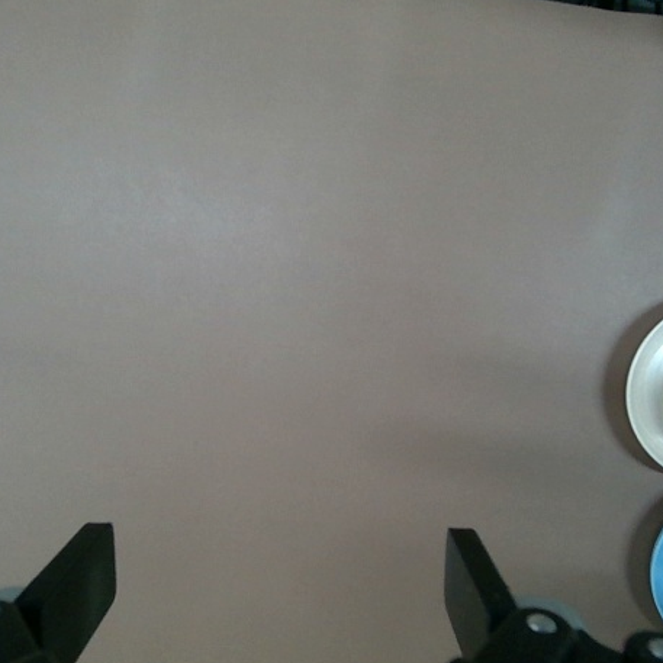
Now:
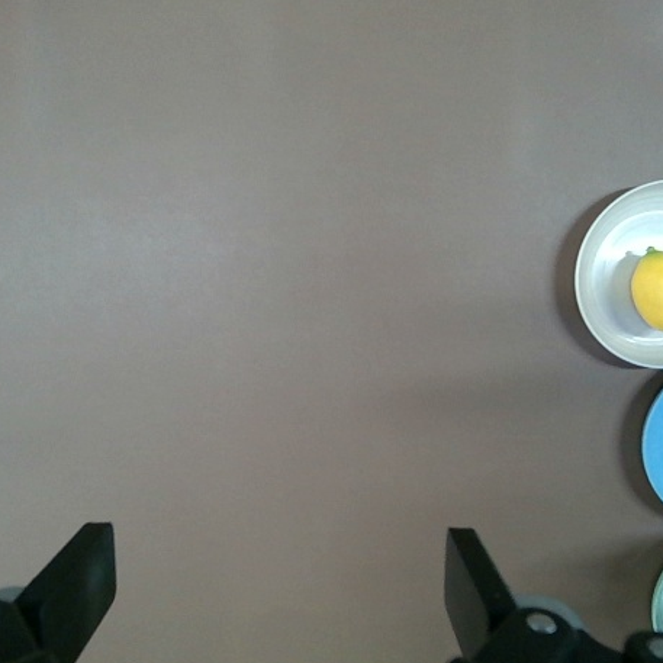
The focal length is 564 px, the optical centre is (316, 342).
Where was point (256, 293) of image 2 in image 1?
[309, 301]
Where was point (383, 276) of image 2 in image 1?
[439, 317]
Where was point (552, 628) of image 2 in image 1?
on the gripper
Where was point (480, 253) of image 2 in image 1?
[541, 319]
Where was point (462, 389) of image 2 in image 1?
[487, 448]
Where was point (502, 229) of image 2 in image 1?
[569, 302]
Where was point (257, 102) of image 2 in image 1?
[361, 115]
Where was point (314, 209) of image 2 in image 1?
[388, 234]
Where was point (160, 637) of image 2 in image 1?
[126, 611]
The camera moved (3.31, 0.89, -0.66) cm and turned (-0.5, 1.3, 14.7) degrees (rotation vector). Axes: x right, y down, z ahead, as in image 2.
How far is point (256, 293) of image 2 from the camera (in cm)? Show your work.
Match in image 1: (309, 301)
Lens distortion: small
Corrected for the turn = (309, 301) rotated by (0.5, -1.3, -14.7) degrees = (286, 301)
Parallax in x = 286 - 256 = 30 px
Pixels from centre = 286 - 316 = -30 px
Depth = (focal length * move right - pixels from centre * move ahead) / parallax = (564 * 3.31 - (-30) * (-0.66)) / 30 = (1866.84 - 19.8) / 30 = 1847.04 / 30 = 61.6 cm
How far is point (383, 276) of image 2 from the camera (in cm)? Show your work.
Match in image 1: (439, 317)
Lens distortion: small
Corrected for the turn = (439, 317) rotated by (0.5, -1.3, -14.7) degrees = (415, 284)
Parallax in x = 415 - 383 = 32 px
Pixels from centre = 415 - 316 = 99 px
Depth = (focal length * move right - pixels from centre * move ahead) / parallax = (564 * 3.31 - 99 * (-0.66)) / 32 = (1866.84 - (-65.34)) / 32 = 1932.18 / 32 = 60.4 cm
